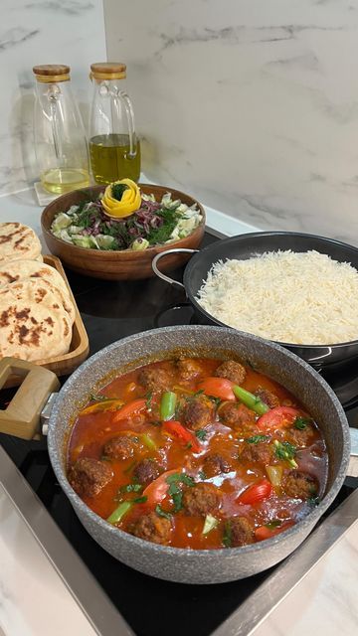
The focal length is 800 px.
Which object has the greater depth, the tomato wedge seen at column 277, row 417 or the yellow curly garnish seen at column 124, row 201?
=> the yellow curly garnish
Tell me the distance from the viewpoint to the clear liquid oil bottle seen at column 59, row 132.
=> about 142.3 cm
need width of the clear liquid oil bottle seen at column 59, row 132
=> about 8.7 cm
how long the wooden salad bowl seen at column 116, row 257 in real life
=> about 22.2 cm
Any idea how wide the meatball seen at column 89, row 476 is?
=> about 4.0 cm
Let's figure out how wide the yellow curly garnish seen at column 124, row 201 is.
=> about 6.3 cm
i need the depth for the wooden salad bowl seen at column 116, row 257
=> about 112.5 cm
